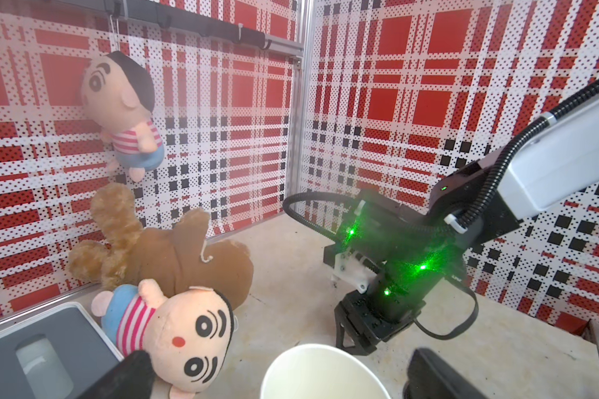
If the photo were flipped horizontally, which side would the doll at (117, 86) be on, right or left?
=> right
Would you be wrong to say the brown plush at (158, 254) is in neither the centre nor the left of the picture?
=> yes
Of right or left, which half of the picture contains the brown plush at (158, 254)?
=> left
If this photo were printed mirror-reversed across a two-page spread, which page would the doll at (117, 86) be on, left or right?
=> right
